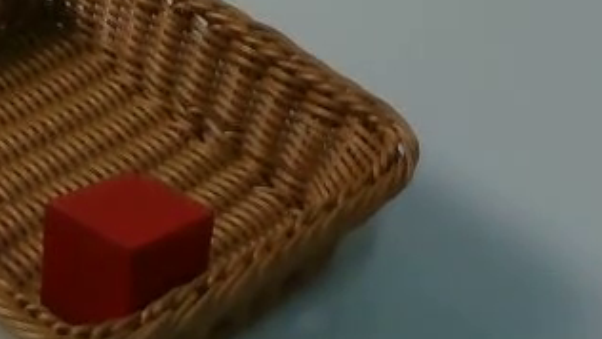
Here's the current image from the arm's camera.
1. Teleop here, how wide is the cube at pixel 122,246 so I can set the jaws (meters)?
0.074
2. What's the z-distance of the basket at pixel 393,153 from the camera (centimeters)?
48.9
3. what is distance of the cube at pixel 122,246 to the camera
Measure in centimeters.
43.6
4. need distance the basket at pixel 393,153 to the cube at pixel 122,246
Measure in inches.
5.2
